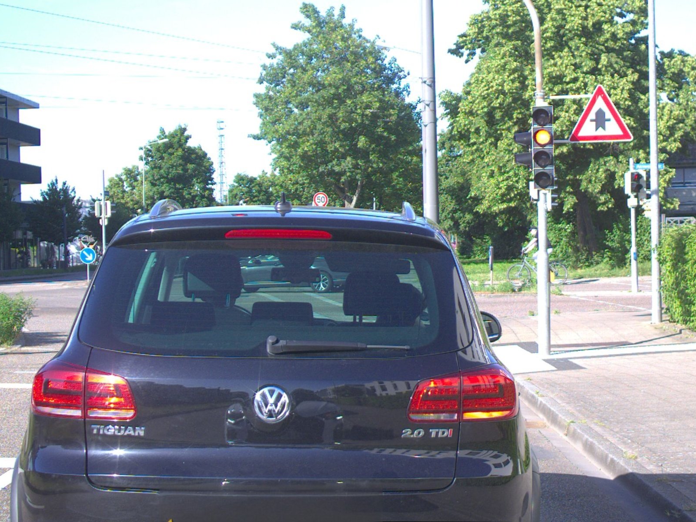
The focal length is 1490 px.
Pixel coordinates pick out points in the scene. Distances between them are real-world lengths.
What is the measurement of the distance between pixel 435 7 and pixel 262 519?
48092 millimetres

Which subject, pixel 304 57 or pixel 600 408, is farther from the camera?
pixel 304 57

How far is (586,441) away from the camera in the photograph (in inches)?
455

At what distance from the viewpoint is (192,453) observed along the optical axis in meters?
4.78

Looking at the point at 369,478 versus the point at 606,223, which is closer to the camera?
the point at 369,478

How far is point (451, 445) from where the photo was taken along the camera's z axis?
4.78 meters

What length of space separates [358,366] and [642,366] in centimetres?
1332

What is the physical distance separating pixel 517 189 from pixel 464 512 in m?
44.6

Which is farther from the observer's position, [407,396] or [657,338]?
[657,338]

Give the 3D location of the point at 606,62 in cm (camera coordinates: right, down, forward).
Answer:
(855, -654, 4920)

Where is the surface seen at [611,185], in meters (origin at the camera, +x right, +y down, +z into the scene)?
(8.66, -2.47, 48.78)

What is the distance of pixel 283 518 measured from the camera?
4.74 metres

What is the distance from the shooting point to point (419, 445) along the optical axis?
4697 millimetres

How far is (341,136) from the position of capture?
2683 inches

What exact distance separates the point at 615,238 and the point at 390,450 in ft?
163

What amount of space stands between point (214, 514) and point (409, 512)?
25.4 inches

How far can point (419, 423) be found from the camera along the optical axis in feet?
15.5

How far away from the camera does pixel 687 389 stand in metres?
14.2

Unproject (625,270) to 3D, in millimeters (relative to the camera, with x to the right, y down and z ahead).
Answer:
(9158, 324, 49000)

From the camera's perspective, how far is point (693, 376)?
1566 centimetres

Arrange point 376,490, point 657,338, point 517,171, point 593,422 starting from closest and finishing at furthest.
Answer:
point 376,490, point 593,422, point 657,338, point 517,171

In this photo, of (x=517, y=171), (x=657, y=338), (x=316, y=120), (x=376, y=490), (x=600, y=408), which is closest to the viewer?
(x=376, y=490)

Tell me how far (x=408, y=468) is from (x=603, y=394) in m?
9.76
